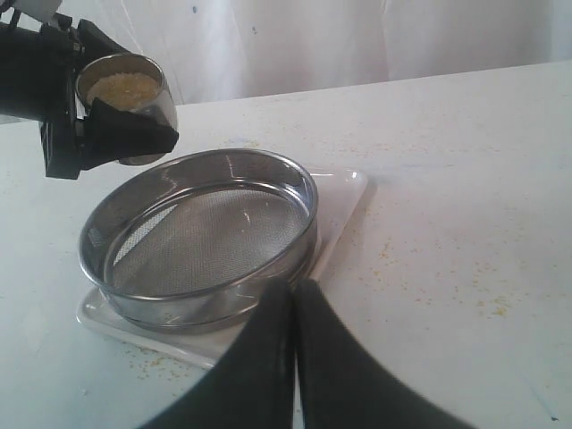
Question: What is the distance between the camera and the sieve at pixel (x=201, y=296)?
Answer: About 30.0 centimetres.

